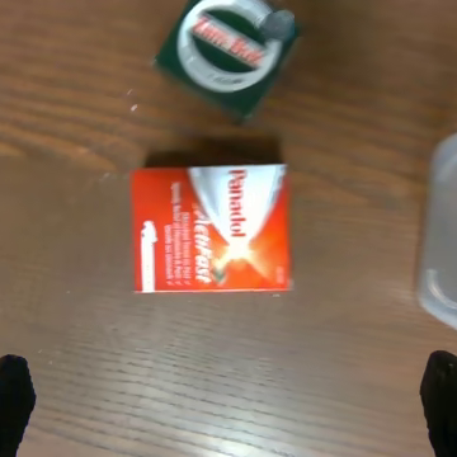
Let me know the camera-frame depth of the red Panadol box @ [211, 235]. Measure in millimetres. approximately 229 millimetres
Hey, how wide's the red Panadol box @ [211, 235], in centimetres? approximately 8.5 centimetres
